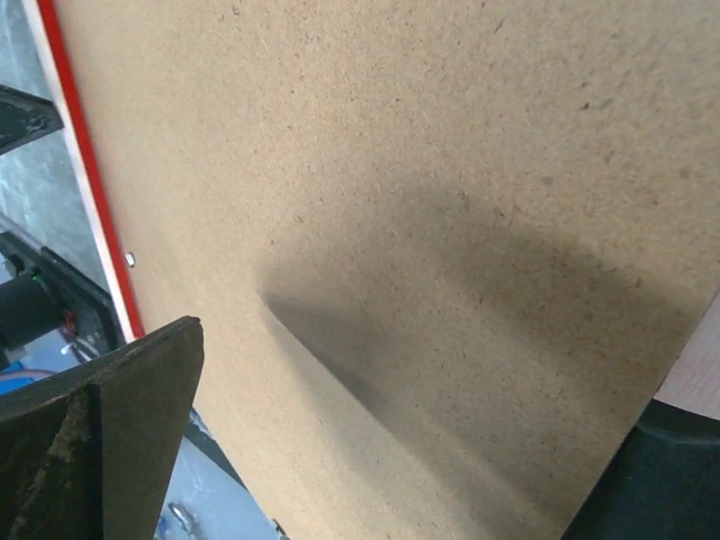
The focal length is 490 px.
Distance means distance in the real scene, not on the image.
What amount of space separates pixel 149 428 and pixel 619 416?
3.80 inches

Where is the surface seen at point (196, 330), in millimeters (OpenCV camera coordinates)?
(-48, 18, 143)

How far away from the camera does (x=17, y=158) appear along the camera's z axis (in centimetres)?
40.8

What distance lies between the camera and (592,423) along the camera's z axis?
8.0 centimetres

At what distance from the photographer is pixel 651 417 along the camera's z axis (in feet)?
0.247

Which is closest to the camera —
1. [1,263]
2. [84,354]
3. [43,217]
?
[43,217]

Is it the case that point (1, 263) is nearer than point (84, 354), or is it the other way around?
point (84, 354)

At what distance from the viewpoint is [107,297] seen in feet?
1.394

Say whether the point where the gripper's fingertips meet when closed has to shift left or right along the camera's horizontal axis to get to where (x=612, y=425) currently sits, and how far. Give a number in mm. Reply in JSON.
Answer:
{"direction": "right", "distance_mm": 46}

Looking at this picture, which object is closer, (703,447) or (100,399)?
(703,447)

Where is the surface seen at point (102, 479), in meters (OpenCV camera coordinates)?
(-0.049, 0.040, 0.092)

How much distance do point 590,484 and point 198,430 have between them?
15.75 inches

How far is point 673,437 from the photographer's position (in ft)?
0.210

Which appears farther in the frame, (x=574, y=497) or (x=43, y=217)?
(x=43, y=217)

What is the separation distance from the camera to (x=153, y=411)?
0.374ft

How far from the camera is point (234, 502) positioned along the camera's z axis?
0.461 m

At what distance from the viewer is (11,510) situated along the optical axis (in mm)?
68

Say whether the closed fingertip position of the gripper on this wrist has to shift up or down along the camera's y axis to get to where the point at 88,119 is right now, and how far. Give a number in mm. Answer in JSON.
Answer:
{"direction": "up", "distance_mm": 101}

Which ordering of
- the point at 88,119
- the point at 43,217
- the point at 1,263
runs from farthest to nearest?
the point at 1,263 → the point at 43,217 → the point at 88,119

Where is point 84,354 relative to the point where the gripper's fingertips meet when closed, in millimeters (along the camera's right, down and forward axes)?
(-285, 72, 363)

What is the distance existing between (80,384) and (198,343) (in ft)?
0.182

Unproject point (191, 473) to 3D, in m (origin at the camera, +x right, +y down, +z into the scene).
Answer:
(-0.174, 0.209, 0.502)

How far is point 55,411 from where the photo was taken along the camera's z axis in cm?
7.9

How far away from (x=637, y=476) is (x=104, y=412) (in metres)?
0.090

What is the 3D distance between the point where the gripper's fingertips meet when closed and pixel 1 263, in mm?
580

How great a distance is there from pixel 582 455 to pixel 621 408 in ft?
0.042
